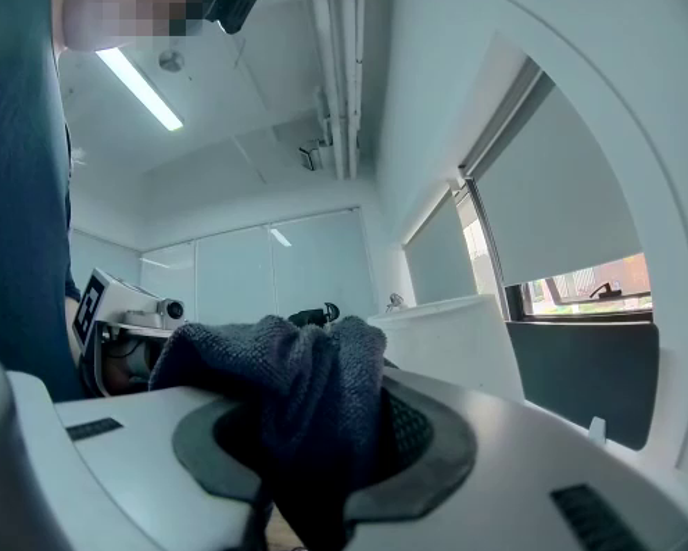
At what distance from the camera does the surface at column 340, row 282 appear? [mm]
Along the camera's viewing axis, the surface at column 340, row 282 is 2564 millimeters out.
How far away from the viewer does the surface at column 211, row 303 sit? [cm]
The depth of the surface at column 211, row 303 is 256.2 centimeters.
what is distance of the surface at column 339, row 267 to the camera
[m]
Along the camera's viewing axis, the surface at column 339, row 267 is 2.585 meters out.
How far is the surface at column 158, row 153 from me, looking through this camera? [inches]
The distance between the lens and the surface at column 158, row 153 is 91.7 inches.
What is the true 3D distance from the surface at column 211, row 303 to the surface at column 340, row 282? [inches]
The distance of the surface at column 211, row 303 from the surface at column 340, row 282 is about 70.6 inches.
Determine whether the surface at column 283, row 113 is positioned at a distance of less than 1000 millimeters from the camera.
nope
